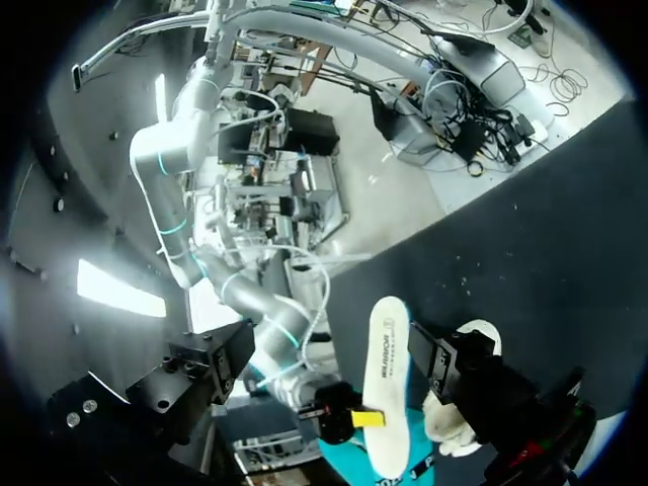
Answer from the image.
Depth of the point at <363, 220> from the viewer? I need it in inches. 69.0
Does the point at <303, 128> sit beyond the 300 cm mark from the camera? nope
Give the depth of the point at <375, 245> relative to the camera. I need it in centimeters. 165.4
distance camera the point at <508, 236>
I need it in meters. 0.213
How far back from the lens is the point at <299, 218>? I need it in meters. 2.378
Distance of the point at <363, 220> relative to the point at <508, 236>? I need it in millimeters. 1556
